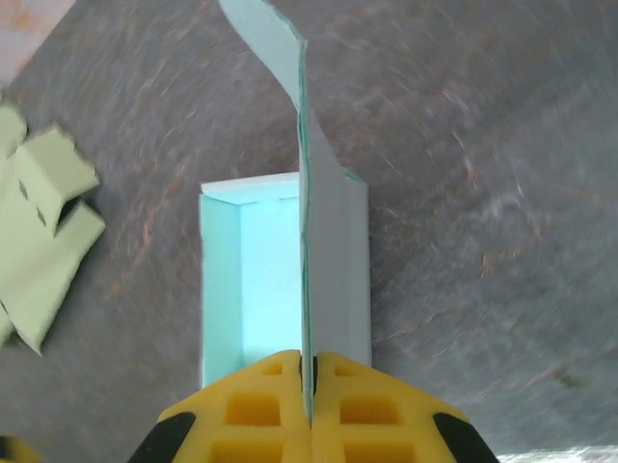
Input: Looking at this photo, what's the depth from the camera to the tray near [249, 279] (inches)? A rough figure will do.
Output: Around 11 in.
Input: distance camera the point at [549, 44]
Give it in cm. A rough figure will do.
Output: Around 20 cm.
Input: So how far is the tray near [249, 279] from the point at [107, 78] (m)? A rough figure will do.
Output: Around 0.28 m.
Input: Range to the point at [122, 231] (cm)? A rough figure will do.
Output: Around 39 cm.
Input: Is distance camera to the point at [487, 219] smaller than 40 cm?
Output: Yes.
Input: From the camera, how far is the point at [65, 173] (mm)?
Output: Around 393 mm.
